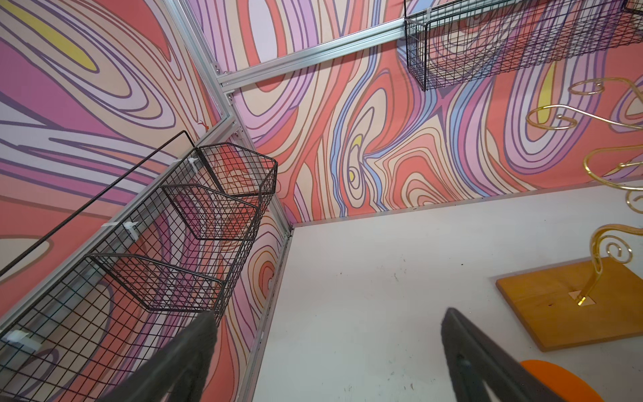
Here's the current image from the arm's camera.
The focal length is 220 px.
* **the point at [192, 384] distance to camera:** 8.2 cm.
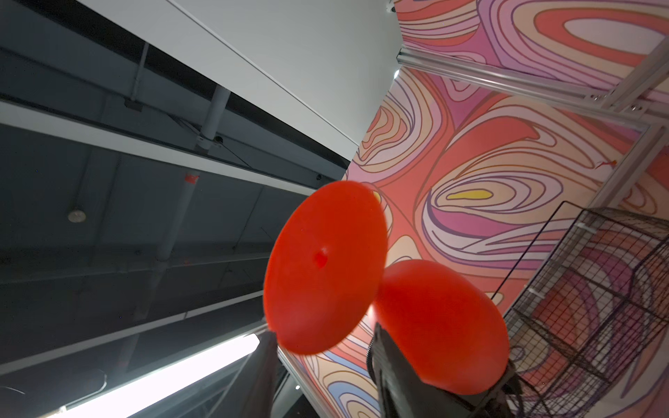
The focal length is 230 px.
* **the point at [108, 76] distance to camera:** 137.0 cm.
